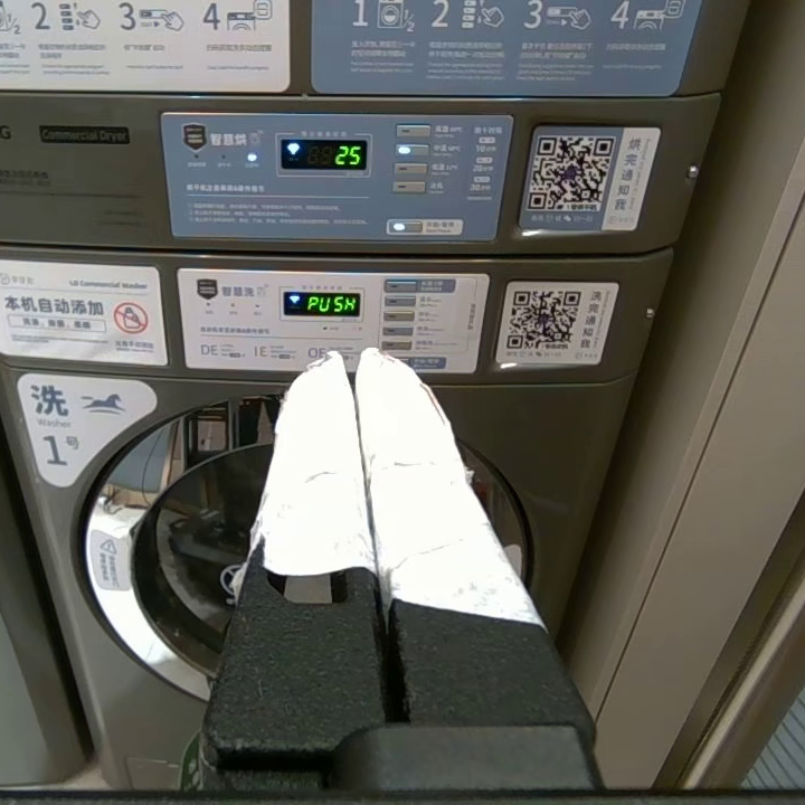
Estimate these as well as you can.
Would a 40 millimeters slot accommodate the QR code sticker near (x=570, y=177) widthwise?
Options: No | Yes
No
Checking: how far is the QR label near (x=555, y=311) from my camera right now?
Options: 143 millimeters | 683 millimeters | 312 millimeters
683 millimeters
how wide would u say the QR label near (x=555, y=311) is
Options: 188 millimeters | 104 millimeters | 343 millimeters
104 millimeters
For this image, determine the depth of the display near (x=306, y=154).
Options: 1483 millimeters | 943 millimeters | 381 millimeters | 600 millimeters
600 millimeters
